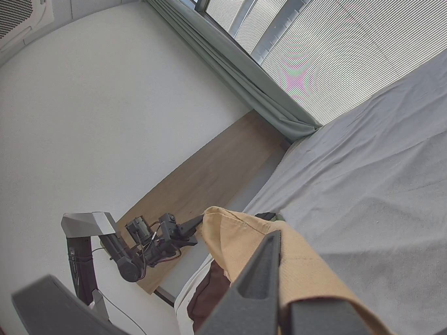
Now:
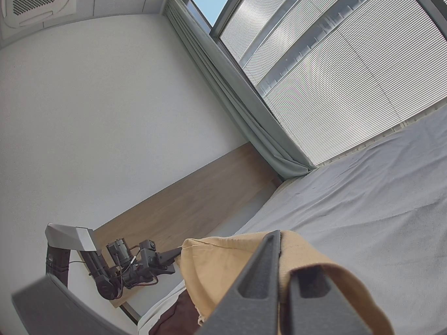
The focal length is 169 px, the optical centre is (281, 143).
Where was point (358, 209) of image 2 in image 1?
[372, 150]
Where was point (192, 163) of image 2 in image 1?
[200, 138]
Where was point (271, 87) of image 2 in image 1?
[265, 54]
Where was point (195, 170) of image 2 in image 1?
[204, 145]
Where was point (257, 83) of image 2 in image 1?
[250, 51]
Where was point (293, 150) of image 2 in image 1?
[297, 111]
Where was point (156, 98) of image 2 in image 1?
[153, 82]
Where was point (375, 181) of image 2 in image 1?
[384, 124]
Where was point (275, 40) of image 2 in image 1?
[262, 7]
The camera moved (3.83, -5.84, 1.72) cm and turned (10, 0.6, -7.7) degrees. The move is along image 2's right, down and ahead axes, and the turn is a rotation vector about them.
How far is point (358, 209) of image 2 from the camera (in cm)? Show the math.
In image 1: (372, 150)
Lens distortion: too large to triangulate
Estimated depth ≈ 49.6 cm
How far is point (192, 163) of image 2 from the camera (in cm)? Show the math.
In image 1: (200, 138)
Lens distortion: too large to triangulate
Estimated depth ≈ 112.3 cm
